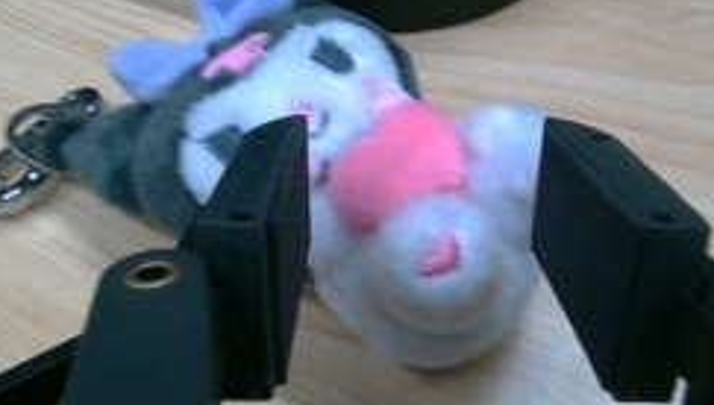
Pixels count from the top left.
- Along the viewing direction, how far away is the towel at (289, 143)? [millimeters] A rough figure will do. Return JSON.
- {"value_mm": null}
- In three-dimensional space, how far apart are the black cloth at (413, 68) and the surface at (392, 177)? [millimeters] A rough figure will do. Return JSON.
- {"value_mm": null}
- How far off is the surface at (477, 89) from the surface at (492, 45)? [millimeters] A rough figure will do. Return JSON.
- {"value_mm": 23}
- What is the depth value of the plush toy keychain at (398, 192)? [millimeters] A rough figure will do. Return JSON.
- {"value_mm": 117}
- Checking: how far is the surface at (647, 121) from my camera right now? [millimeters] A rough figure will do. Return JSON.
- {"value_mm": 189}
